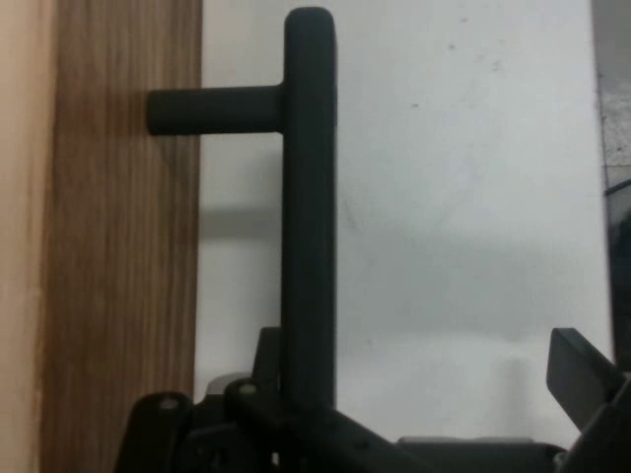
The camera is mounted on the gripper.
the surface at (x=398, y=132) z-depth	0.24 meters.
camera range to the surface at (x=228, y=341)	0.24 meters.
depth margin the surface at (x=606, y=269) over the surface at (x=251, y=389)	0.10 meters.
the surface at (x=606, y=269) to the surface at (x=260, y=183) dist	0.14 meters.
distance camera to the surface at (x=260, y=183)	0.25 meters.
